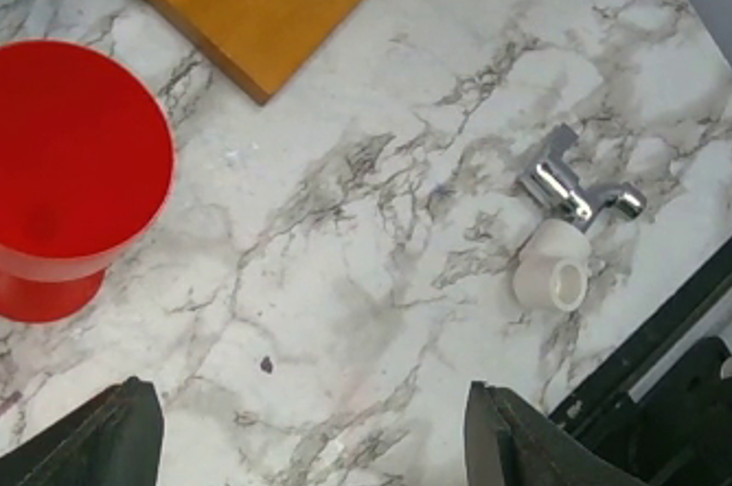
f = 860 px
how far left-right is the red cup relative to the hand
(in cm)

left by 10.3

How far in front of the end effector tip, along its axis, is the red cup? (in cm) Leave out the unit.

16.0

